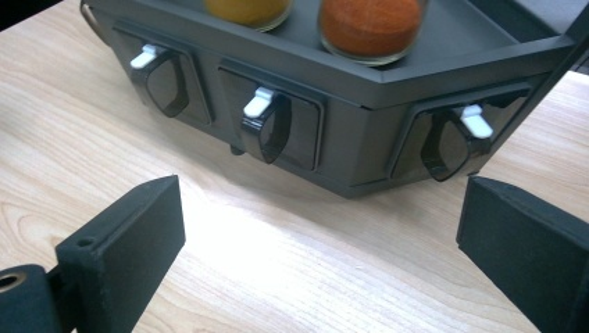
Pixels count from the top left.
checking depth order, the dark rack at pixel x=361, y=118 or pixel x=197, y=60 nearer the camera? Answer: The dark rack at pixel x=361, y=118
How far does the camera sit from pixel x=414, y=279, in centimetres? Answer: 23 cm
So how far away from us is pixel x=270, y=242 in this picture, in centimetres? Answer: 25 cm
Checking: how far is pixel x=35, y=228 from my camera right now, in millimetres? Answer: 255 mm
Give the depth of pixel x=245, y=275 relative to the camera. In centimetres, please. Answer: 23 cm
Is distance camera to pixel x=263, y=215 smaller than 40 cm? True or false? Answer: True
